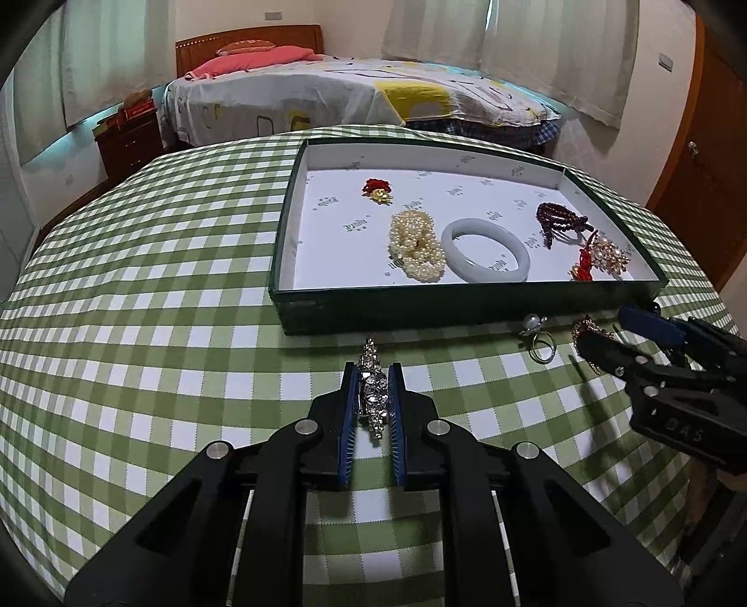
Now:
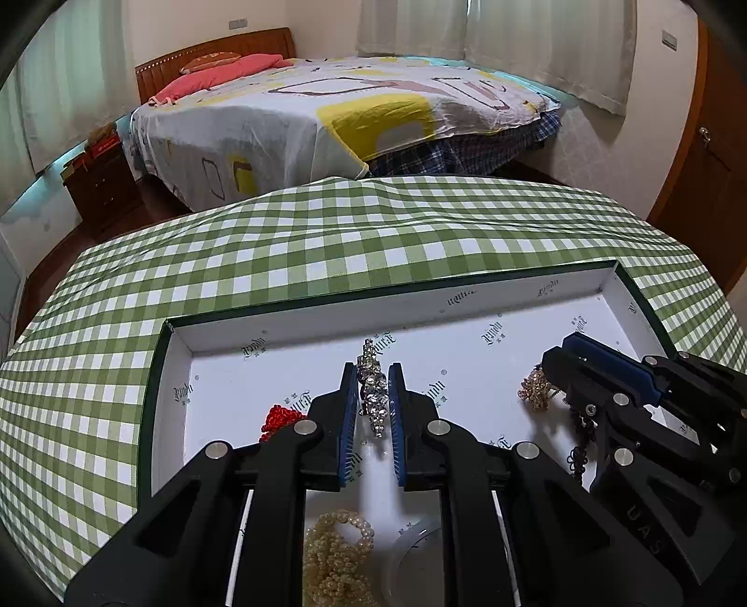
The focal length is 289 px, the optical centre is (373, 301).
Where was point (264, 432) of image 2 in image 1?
[364, 189]
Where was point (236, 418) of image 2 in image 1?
[344, 187]
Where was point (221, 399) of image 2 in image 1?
[333, 182]
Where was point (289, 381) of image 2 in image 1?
[376, 177]
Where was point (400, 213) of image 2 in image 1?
hidden
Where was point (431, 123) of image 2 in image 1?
[447, 105]
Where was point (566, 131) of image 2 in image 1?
[565, 140]
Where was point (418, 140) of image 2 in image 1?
[438, 116]
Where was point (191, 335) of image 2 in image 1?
[317, 151]
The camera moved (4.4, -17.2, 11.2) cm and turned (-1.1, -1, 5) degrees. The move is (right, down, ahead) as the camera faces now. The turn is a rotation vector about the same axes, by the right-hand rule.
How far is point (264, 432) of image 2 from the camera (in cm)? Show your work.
In image 1: (364, 189)
Lens distortion: too large to triangulate
Depth by eye ~ 13.1 cm
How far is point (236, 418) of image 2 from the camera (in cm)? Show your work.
In image 1: (344, 187)
Lens distortion: too large to triangulate
Depth by eye ~ 13.7 cm
